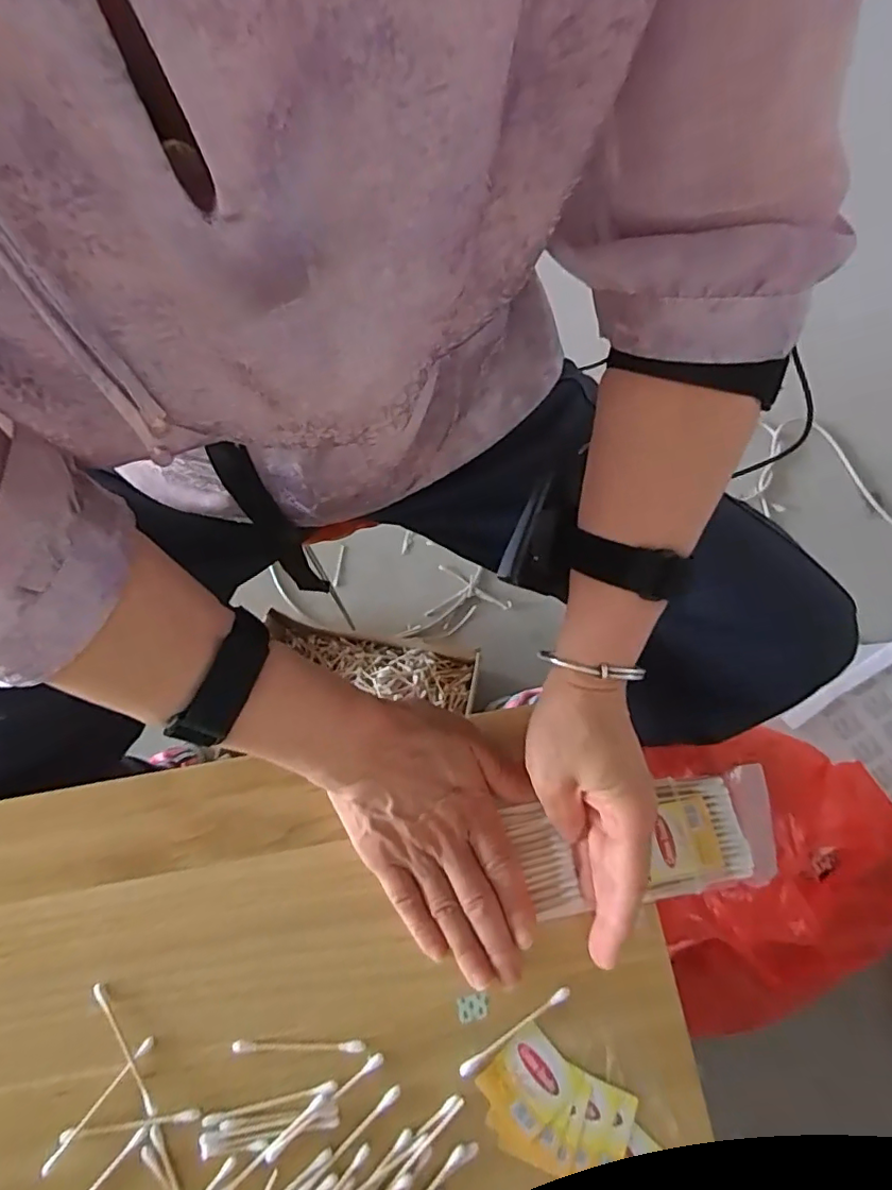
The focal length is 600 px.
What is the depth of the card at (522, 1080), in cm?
32.8
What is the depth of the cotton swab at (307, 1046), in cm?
33.1
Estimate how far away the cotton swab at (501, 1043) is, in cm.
33.7
